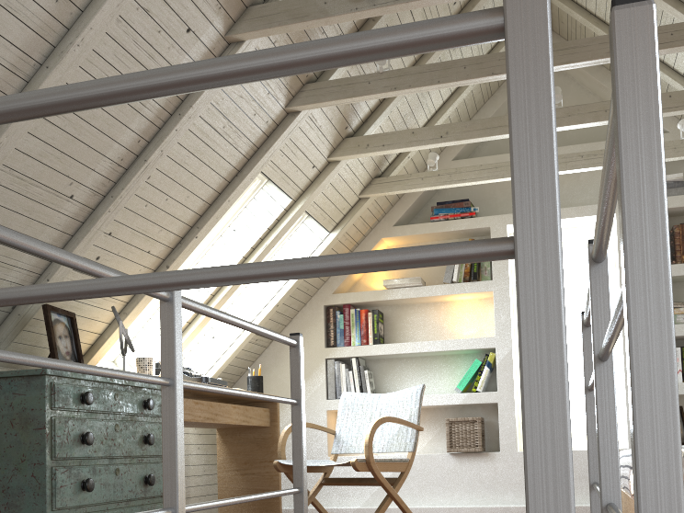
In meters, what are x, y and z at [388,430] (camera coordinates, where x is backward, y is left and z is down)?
(-3.81, -0.22, 0.83)

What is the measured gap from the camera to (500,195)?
510 centimetres

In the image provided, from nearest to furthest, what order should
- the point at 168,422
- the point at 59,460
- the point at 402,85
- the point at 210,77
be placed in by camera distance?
1. the point at 210,77
2. the point at 168,422
3. the point at 59,460
4. the point at 402,85

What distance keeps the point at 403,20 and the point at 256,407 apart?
79.6 inches

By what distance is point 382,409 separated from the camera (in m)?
3.90

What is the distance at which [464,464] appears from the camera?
459 cm

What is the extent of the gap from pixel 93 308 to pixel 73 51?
127 centimetres

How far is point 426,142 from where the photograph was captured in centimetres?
388

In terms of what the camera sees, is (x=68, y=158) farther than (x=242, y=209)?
No

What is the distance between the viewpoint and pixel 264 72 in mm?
682

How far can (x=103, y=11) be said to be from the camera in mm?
2353

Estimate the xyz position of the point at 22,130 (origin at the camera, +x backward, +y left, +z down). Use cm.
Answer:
(-239, 91, -35)

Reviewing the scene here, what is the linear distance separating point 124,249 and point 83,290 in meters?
2.62

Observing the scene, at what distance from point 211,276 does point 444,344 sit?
4.22 meters

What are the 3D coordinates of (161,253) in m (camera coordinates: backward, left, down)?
(-3.44, 0.76, -0.01)

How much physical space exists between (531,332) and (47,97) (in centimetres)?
46

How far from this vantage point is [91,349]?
3.50 meters

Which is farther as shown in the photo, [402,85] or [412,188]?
[412,188]

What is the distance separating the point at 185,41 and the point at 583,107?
72.3 inches

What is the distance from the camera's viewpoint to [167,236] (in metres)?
3.39

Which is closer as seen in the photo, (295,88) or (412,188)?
(295,88)

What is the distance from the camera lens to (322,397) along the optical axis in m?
4.91

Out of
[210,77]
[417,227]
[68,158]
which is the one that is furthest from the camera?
[417,227]
